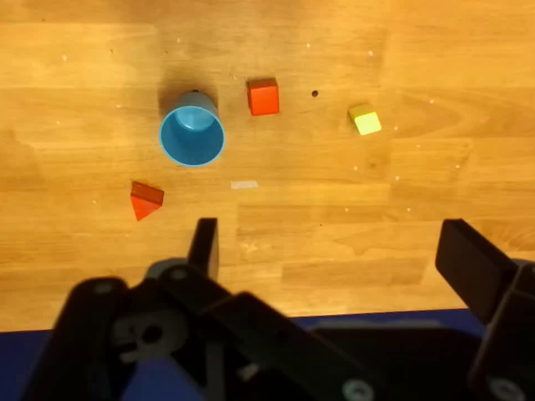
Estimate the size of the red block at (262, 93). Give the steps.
Real size ≈ 4.5 cm
Endpoints: (261, 79), (265, 114)
Apparent size = sqrt((265 - 261)^2 + (114 - 79)^2) = 35 px
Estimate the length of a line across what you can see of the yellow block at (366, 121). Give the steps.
Real size ≈ 4.3 cm
Endpoints: (358, 105), (372, 132)
Apparent size = sqrt((372 - 358)^2 + (132 - 105)^2) = 30 px
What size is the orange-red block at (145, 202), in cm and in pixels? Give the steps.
Real size ≈ 4.9 cm
Endpoints: (143, 217), (148, 186)
Apparent size = sqrt((148 - 143)^2 + (217 - 186)^2) = 31 px
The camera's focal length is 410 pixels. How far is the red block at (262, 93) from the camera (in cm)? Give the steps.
Distance from the camera = focal length * real size / apparent size = 410 * 4.5 / 35 = 52.7 cm
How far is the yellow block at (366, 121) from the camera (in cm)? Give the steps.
Distance from the camera = focal length * real size / apparent size = 410 * 4.3 / 30 = 58.8 cm
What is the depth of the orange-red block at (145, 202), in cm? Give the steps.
Distance from the camera = focal length * real size / apparent size = 410 * 4.9 / 31 = 64.8 cm
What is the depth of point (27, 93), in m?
0.54
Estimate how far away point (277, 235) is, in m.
0.69
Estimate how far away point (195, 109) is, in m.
0.56
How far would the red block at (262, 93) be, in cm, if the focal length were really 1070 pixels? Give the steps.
Distance from the camera = focal length * real size / apparent size = 1070 * 4.5 / 35 = 137.6 cm
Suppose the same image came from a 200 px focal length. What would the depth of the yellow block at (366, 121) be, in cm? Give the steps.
Distance from the camera = focal length * real size / apparent size = 200 * 4.3 / 30 = 28.7 cm
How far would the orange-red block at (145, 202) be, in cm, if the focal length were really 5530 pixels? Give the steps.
Distance from the camera = focal length * real size / apparent size = 5530 * 4.9 / 31 = 874.1 cm
